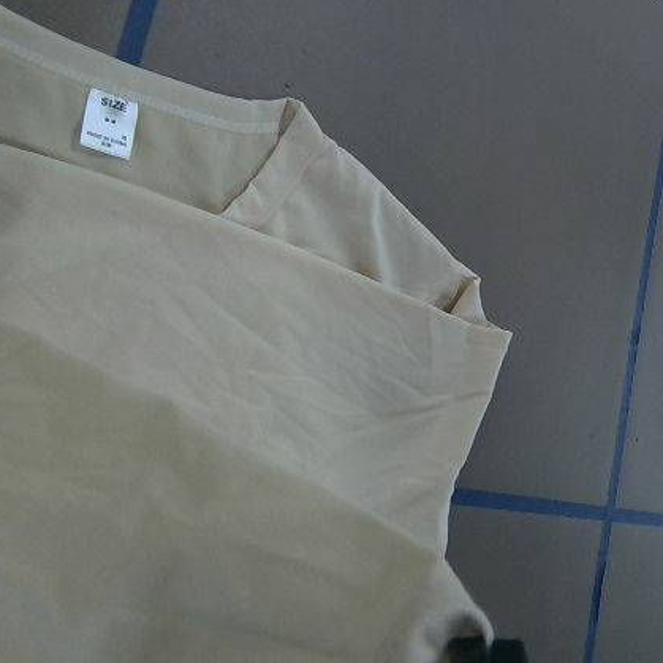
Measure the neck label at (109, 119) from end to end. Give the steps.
Physical span ≈ 2.4 cm
Opposite edges: (103, 151), (114, 97)
Span in pixels = √((114 - 103)² + (151 - 97)²) = 55 px
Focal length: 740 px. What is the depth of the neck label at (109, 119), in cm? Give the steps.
Distance from the camera = focal length × physical span / span in pixels = 740 × 2.4 / 55 = 32.3 cm
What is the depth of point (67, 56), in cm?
29.7
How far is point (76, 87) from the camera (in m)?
0.300
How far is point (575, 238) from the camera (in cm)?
51.4
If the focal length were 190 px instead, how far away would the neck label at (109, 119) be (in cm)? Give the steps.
Distance from the camera = focal length × physical span / span in pixels = 190 × 2.4 / 55 = 8.3 cm
